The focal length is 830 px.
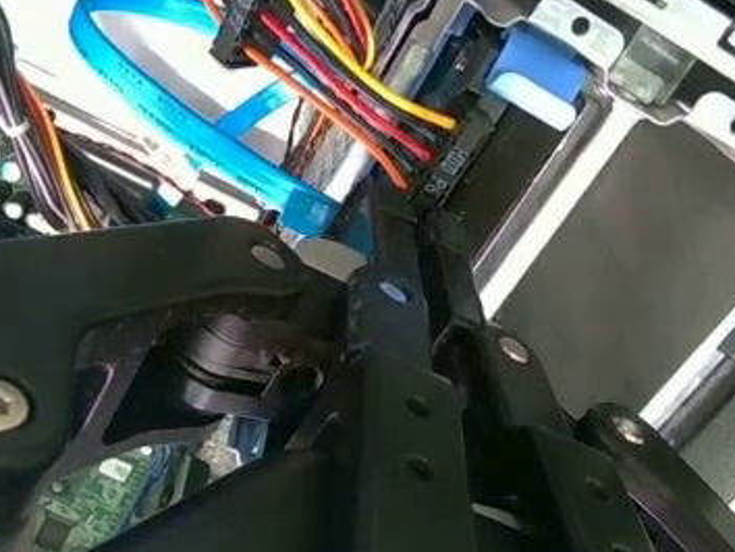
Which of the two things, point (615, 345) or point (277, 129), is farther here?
point (277, 129)

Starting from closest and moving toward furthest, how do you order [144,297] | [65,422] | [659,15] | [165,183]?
[65,422]
[144,297]
[659,15]
[165,183]

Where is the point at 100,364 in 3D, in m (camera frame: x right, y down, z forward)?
(-0.029, 0.010, 0.089)

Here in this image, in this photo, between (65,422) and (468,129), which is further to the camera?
(468,129)

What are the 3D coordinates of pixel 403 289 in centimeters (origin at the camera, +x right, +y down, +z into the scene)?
(0.5, 0.2, 12.1)

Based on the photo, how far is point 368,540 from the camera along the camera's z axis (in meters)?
0.069

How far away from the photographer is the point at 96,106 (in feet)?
1.021

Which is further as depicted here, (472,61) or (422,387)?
(472,61)

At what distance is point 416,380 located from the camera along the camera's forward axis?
0.095m

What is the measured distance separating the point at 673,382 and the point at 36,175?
191 mm

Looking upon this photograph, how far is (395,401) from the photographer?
0.089m

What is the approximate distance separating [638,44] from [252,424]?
3.77 inches

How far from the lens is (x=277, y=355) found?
0.111m

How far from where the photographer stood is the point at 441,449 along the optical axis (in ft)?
0.280

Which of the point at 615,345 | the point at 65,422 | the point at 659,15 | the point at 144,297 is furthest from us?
the point at 615,345

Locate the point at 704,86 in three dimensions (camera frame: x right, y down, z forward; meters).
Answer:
(0.061, -0.035, 0.152)

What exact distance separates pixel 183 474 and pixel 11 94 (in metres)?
0.167

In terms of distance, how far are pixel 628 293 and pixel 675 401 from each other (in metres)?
0.073

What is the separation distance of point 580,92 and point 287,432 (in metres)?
0.087

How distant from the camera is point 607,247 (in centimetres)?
26.5

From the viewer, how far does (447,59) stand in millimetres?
163

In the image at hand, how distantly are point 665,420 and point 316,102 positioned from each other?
0.097 metres

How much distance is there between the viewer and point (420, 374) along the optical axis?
9.6cm
